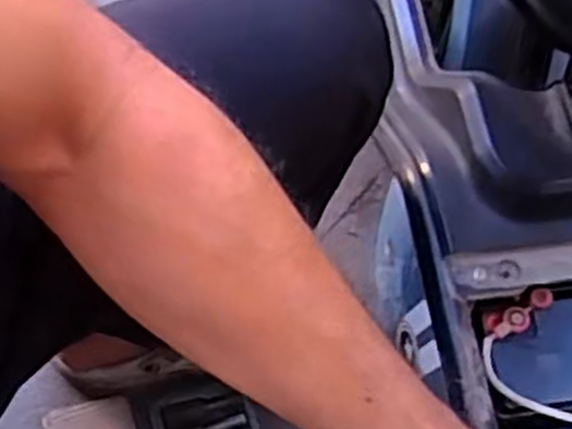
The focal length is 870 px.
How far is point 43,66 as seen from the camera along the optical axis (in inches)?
12.36

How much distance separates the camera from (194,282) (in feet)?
1.222

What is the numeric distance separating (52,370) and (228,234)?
1.853ft

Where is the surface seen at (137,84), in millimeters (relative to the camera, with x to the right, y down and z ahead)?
(-60, -52, 350)

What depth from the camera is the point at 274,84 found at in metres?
0.452

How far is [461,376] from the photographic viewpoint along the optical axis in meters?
0.557

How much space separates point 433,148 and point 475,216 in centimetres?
6.8

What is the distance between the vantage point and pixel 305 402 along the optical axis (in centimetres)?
40.0

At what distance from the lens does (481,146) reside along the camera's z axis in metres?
0.607

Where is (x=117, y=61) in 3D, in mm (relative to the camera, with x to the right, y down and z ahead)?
(-67, -60, 343)

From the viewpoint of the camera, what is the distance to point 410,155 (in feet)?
2.152

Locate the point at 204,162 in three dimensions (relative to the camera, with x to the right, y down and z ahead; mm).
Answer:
(-34, -21, 360)

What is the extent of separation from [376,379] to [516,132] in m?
0.272

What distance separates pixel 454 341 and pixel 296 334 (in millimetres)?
219

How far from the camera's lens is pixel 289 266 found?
0.387 metres

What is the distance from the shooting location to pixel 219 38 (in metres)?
0.463
